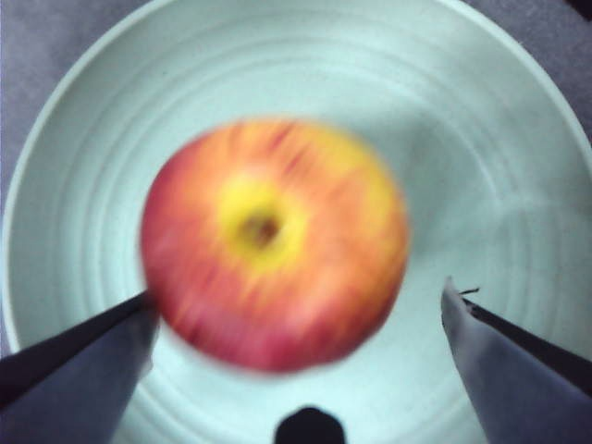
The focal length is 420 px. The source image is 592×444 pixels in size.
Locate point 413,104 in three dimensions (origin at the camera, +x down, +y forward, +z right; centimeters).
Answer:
(-4.1, 14.8, 3.9)

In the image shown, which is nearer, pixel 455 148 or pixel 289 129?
pixel 289 129

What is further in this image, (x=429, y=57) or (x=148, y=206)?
(x=429, y=57)

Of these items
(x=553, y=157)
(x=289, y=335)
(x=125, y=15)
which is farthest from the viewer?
(x=125, y=15)

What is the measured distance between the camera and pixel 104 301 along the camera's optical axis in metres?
0.149

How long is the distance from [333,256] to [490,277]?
0.271 ft

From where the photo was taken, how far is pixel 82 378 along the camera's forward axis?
0.300 feet

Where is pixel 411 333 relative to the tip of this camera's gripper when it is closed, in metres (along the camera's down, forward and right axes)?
(0.014, 0.014, 0.038)

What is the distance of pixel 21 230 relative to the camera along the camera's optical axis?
139 millimetres

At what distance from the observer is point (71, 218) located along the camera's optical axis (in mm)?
145

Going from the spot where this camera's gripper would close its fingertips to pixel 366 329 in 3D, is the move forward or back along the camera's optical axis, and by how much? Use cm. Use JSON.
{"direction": "back", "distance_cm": 3.9}

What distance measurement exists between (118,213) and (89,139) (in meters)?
0.027

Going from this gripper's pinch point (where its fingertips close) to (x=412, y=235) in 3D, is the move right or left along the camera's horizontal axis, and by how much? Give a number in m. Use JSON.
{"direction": "right", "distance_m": 0.039}

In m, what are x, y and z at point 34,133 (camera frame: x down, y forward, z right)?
(-0.028, 0.136, -0.087)

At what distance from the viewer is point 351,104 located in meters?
0.150

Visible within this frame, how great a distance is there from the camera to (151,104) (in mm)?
144

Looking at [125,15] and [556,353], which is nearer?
[556,353]

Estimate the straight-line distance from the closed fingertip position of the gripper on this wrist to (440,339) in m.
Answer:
0.053

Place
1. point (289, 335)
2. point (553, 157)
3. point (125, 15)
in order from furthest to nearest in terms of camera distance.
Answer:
1. point (125, 15)
2. point (553, 157)
3. point (289, 335)

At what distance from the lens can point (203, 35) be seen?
0.141m

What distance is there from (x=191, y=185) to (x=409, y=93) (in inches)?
3.57

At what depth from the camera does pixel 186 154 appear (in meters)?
0.097

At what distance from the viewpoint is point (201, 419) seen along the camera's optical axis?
5.98 inches

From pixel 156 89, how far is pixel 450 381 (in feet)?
0.469

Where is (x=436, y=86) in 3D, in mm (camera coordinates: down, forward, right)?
(-46, 145, 46)

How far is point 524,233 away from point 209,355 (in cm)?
11.1

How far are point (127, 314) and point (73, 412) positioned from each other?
0.026 m
